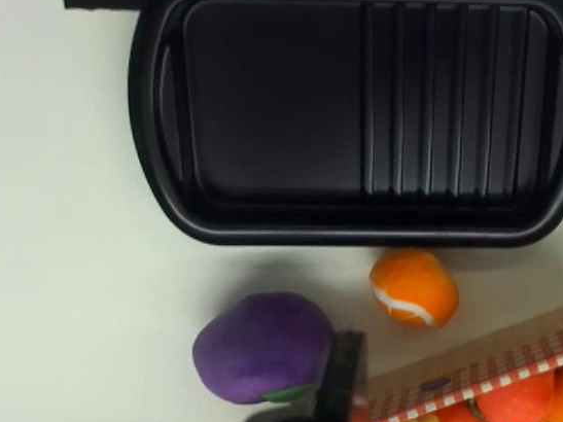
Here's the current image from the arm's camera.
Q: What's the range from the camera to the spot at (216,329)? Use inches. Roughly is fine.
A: About 18 inches
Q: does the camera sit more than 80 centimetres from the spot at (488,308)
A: Nope
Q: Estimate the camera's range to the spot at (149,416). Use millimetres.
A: About 532 millimetres
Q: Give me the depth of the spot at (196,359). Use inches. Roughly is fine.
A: About 18 inches
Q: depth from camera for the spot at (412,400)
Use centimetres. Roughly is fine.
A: About 43 centimetres
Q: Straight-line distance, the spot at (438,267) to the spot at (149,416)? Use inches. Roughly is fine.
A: About 9 inches
